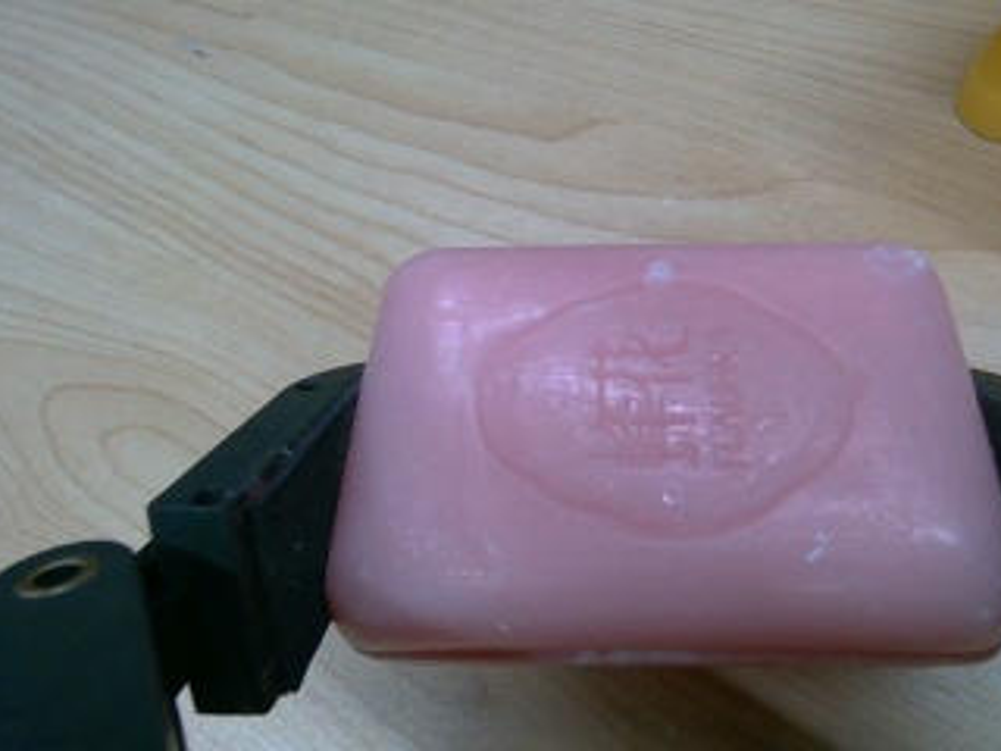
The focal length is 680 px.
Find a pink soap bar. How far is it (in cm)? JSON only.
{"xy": [670, 470], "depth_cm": 7.3}
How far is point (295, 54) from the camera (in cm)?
20.9
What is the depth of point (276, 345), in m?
0.15
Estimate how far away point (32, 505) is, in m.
0.14
